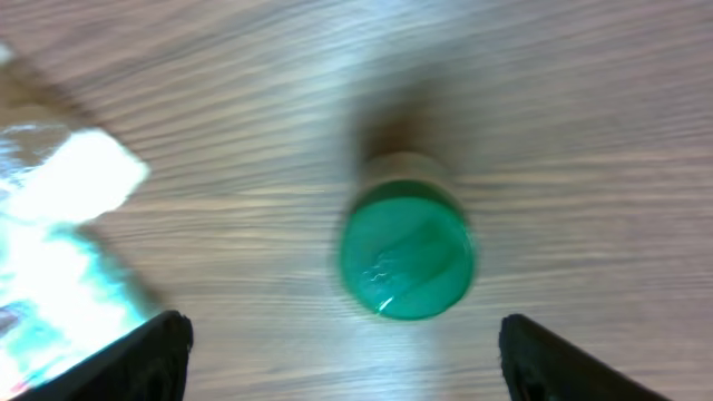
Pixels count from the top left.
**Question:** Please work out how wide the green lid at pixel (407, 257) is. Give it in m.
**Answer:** 0.060

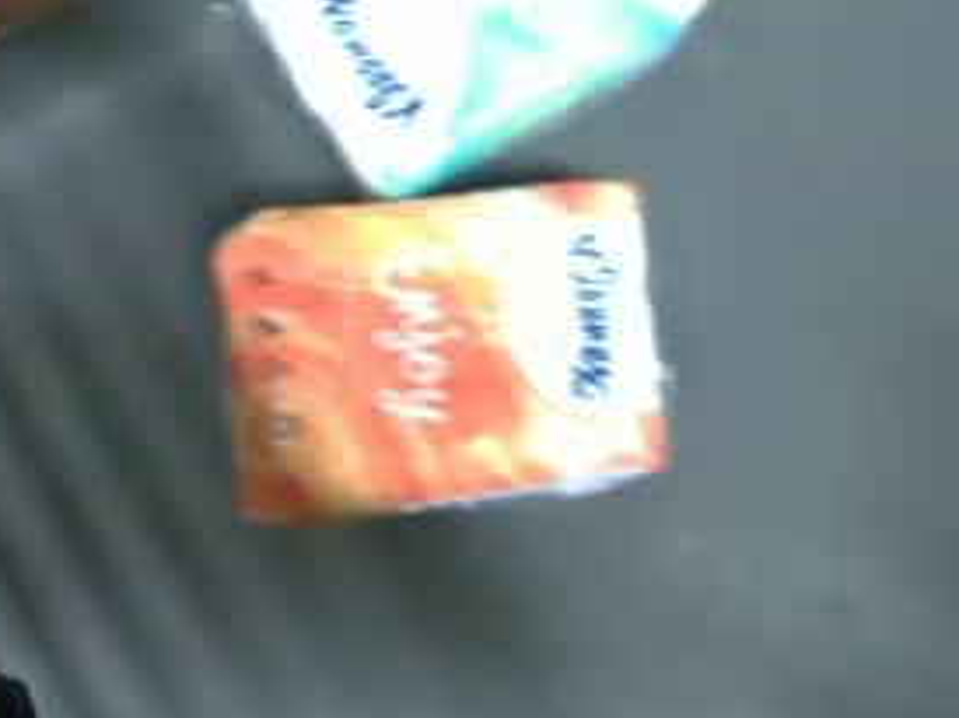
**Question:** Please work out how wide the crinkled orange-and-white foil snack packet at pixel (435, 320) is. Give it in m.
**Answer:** 0.075

